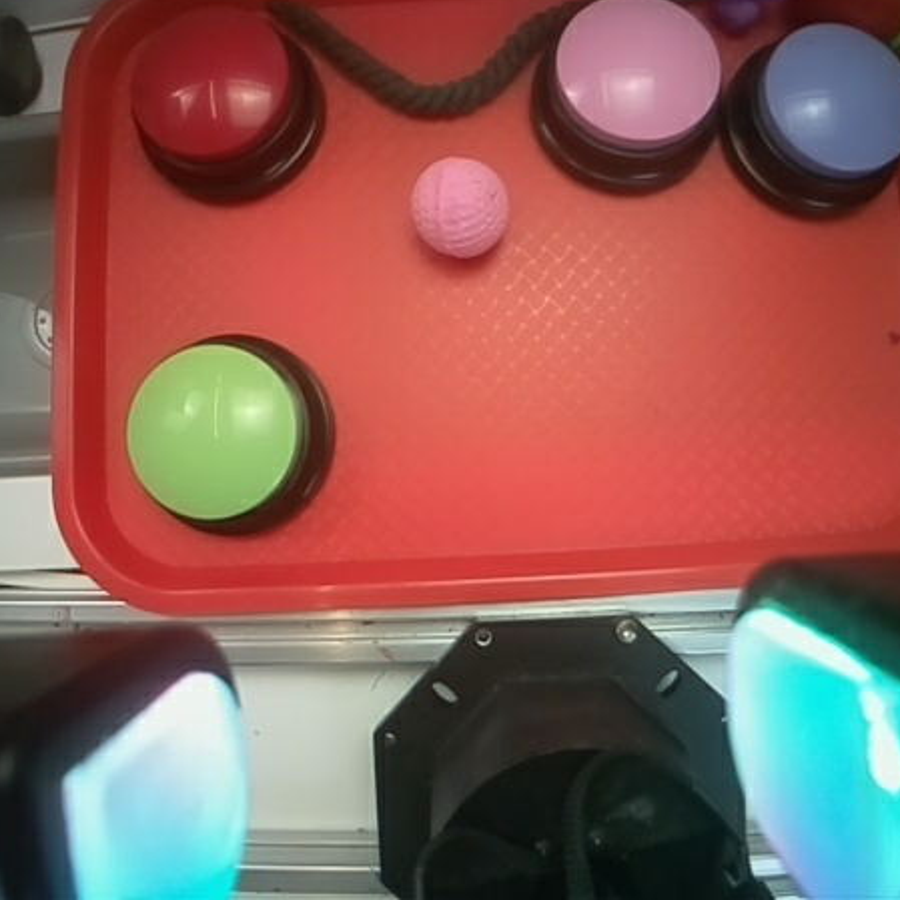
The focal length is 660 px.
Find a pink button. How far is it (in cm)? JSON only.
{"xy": [634, 73], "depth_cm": 26.8}
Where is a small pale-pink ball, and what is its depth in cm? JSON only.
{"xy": [460, 205], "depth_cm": 27.2}
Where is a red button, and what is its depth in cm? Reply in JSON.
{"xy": [215, 89], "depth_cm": 26.9}
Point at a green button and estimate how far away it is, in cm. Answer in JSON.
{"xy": [215, 431], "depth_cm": 26.0}
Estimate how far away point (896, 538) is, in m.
0.29
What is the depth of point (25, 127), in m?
0.30
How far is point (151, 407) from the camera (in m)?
0.26
